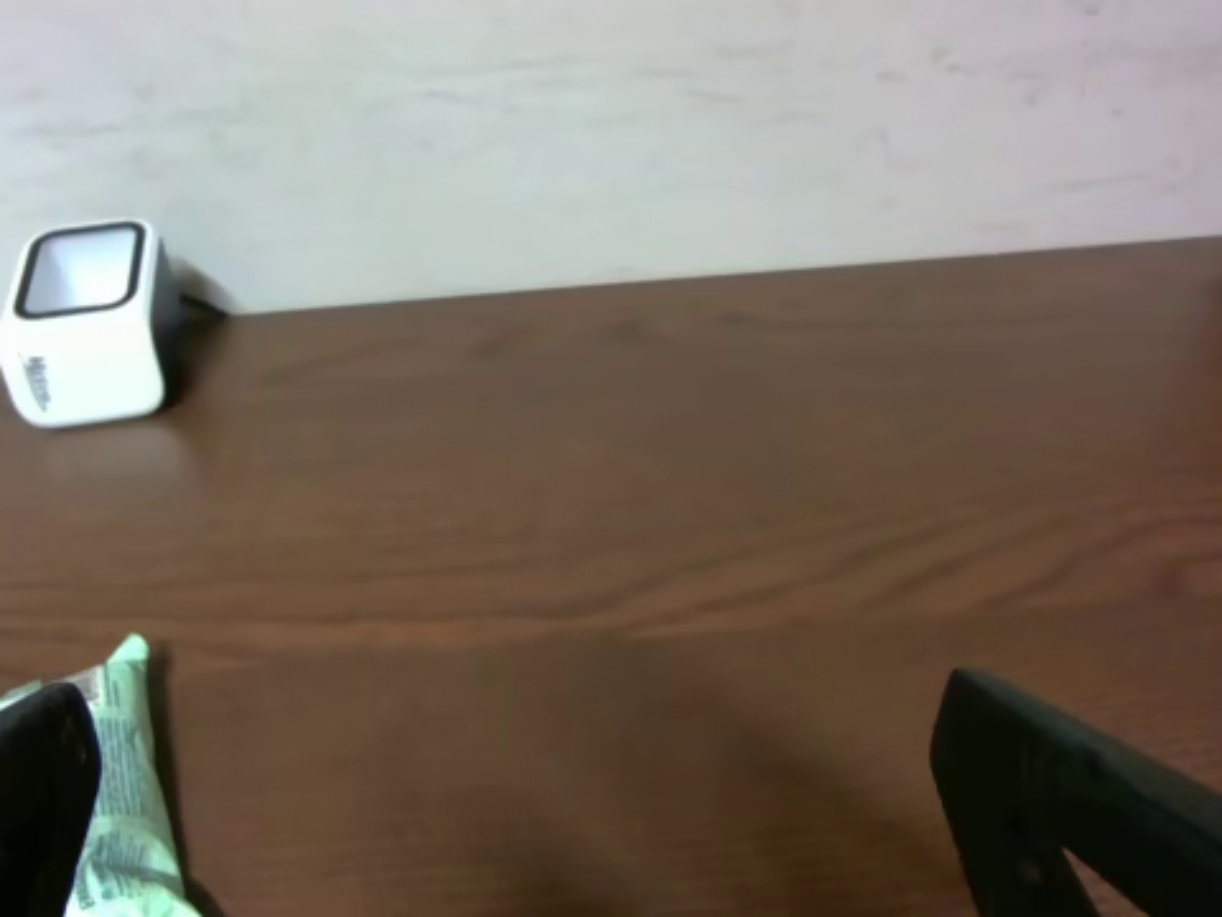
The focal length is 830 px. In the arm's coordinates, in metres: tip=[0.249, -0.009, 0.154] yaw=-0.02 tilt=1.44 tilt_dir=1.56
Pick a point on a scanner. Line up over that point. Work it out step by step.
Scanner: at (82, 319)
Going straight down, the gripper lands: below the picture
Gap right in the picture ≈ -0.242 m
Gap up in the picture ≈ 0.362 m
Picture right, in the arm's axes = (cos(yaw), sin(yaw)) = (cos(-0.02), sin(-0.02)) = (1.000, -0.020)
Picture up, in the arm's axes = (-sin(yaw), cos(yaw)) = (0.020, 1.000)
Move = gap right × picture right + gap up × picture up = -0.242 × (1.000, -0.020) + 0.362 × (0.020, 1.000) = (-0.235, 0.367) m
Target = tip + move = (0.249, -0.009) + (-0.235, 0.367) = (0.014, 0.358) m
Distance to move = √((-0.235)² + 0.367²) = 0.436 m
Lined up before the move (within 0.02 m)? 0.436 ≥ 0.02, so no
